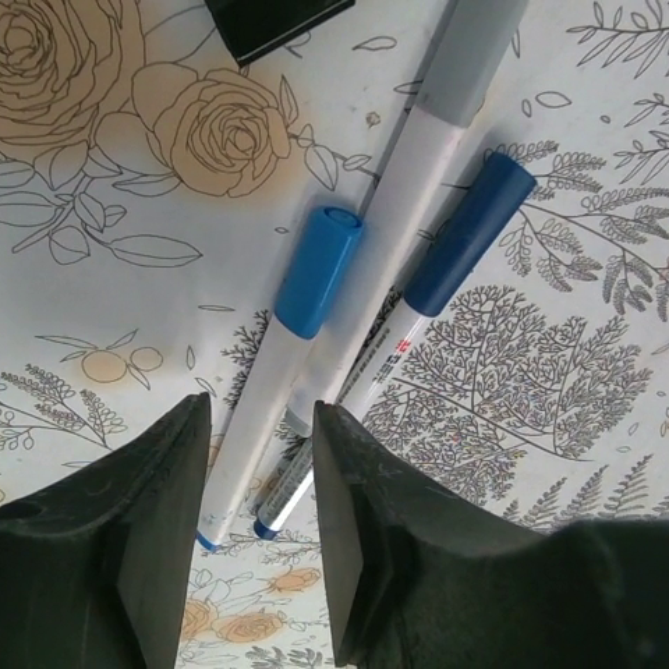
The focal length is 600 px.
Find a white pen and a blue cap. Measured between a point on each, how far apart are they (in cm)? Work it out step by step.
White pen: at (331, 233), depth ≈ 13.3 cm
Blue cap: at (503, 184), depth ≈ 13.3 cm
Gap in the image plane ≈ 4.0 cm
Depth gap = 13.3 - 13.3 = 0.0 cm
Total distance = sqrt(gap in the image plane^2 + depth gap^2) = sqrt(4.0^2 + 0.0^2) = 4.0 cm
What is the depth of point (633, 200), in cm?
15.5
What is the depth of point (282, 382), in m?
0.165
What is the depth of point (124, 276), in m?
0.139
